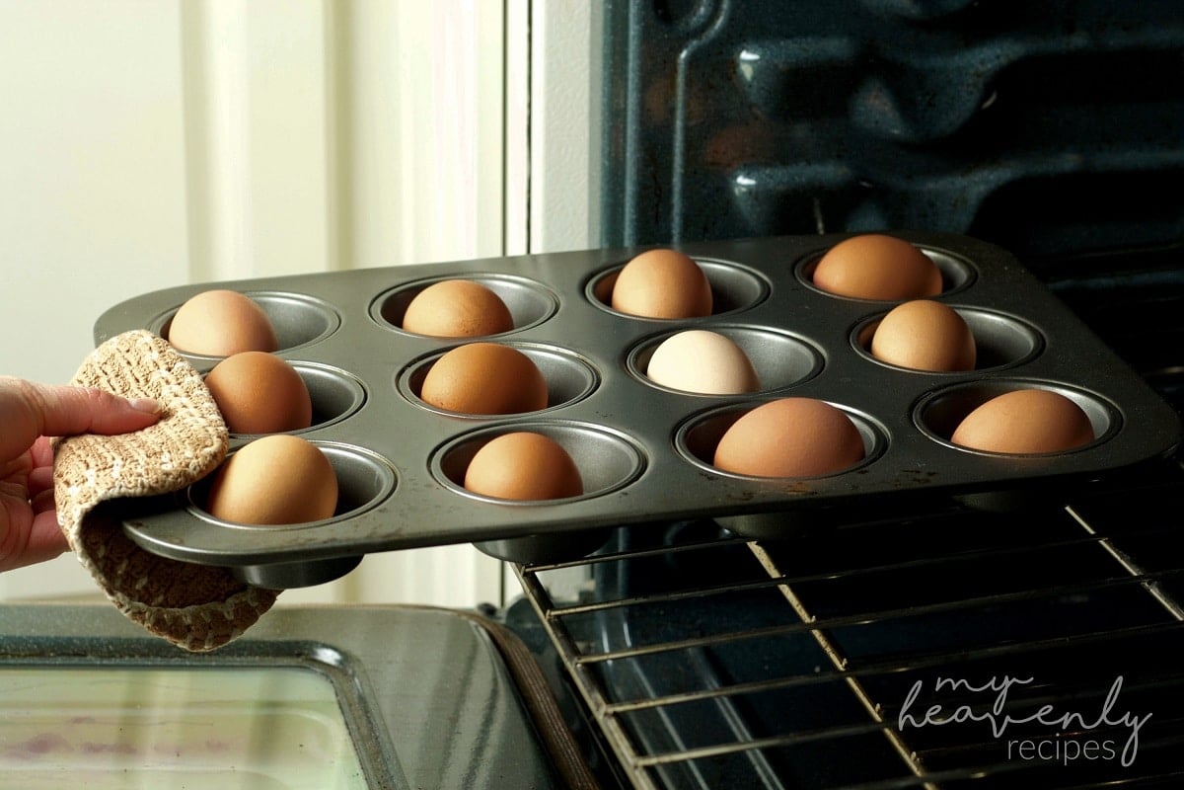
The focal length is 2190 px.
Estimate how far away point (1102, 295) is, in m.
0.983
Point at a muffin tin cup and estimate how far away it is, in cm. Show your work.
Pixel: (594, 471)
Opposite edges: (436, 479), (641, 471)
Size in the image = sqrt((641 - 436)^2 + (479 - 471)^2) = 205 px
Real size ≈ 7.4 cm
Depth = focal length * real size / size in the image = 2190 * 7.4 / 205 = 79.1 cm
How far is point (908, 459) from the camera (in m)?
0.759
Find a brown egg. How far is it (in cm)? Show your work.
Pixel: (789, 440)
Opposite edges: (715, 447), (859, 434)
Size in the image = sqrt((859 - 715)^2 + (447 - 434)^2) = 145 px
Real size ≈ 5.1 cm
Depth = focal length * real size / size in the image = 2190 * 5.1 / 145 = 77.0 cm
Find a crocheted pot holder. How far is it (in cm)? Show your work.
Pixel: (150, 474)
Opposite edges: (117, 337), (185, 649)
Size in the image = sqrt((185 - 117)^2 + (649 - 337)^2) = 319 px
Real size ≈ 10.8 cm
Depth = focal length * real size / size in the image = 2190 * 10.8 / 319 = 74.1 cm
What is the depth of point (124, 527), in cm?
72.1
